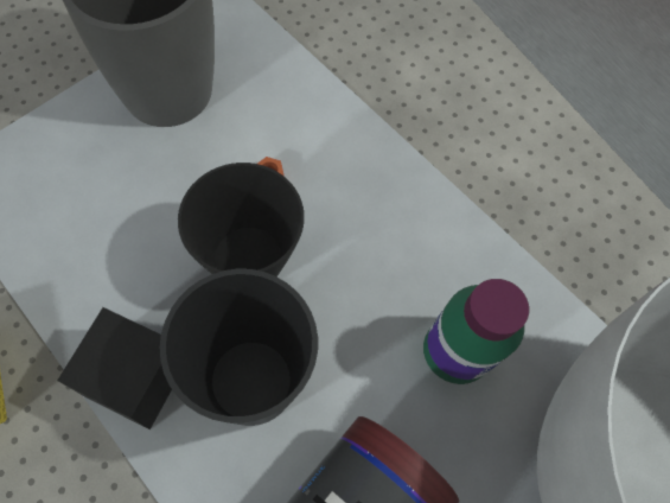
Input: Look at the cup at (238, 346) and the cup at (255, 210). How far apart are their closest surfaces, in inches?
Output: 0.4
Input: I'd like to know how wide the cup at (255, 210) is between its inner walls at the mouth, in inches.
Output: 2.8
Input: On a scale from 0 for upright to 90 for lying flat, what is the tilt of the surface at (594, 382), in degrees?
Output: 1
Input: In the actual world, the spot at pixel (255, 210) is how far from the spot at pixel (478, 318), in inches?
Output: 6.5
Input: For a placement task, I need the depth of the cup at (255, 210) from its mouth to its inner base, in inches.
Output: 2.4
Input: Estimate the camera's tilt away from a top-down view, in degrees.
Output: 24
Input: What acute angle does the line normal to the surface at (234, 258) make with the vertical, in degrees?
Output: 0
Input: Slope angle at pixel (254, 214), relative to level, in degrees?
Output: 77
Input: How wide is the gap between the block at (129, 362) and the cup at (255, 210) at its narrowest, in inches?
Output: 1.7
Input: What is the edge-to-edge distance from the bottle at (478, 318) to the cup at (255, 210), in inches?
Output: 3.6
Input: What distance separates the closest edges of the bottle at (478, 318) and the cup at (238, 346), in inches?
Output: 3.0
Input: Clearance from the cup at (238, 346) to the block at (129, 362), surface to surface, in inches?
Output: 0.4
